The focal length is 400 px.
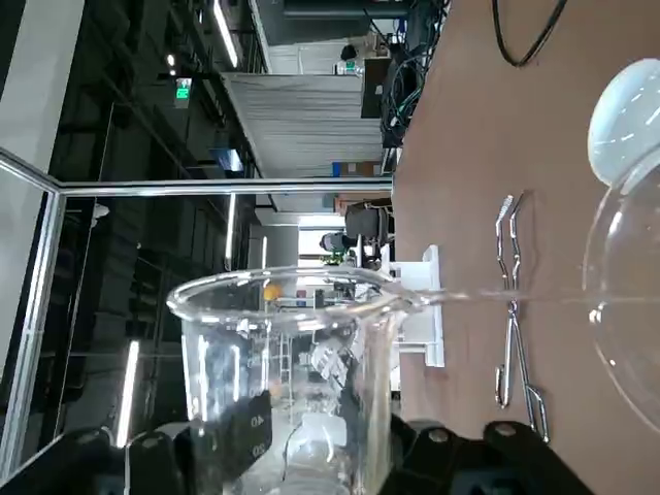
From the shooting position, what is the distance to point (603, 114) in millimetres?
237

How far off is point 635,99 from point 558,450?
275 mm

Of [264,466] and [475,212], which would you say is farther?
[475,212]

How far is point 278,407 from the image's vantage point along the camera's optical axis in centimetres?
10.1

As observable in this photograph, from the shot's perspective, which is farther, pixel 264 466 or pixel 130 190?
pixel 130 190

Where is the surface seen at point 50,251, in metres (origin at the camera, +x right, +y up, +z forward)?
(-0.917, -0.006, 1.291)

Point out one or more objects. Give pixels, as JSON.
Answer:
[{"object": "clear glass beaker", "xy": [289, 362]}]

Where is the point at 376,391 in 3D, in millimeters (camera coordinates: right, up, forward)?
(12, -38, 108)

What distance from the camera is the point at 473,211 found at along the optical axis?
0.542 meters

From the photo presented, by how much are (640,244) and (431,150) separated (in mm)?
571

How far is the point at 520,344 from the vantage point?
1.289 feet

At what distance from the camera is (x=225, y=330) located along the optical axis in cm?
9.8

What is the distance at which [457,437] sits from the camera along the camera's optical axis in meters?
0.102

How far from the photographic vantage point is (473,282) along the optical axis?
541mm

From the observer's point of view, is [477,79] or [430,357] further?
[430,357]

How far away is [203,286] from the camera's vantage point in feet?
0.437

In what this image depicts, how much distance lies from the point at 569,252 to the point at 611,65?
13.5 cm

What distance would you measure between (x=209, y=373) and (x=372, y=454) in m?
0.049
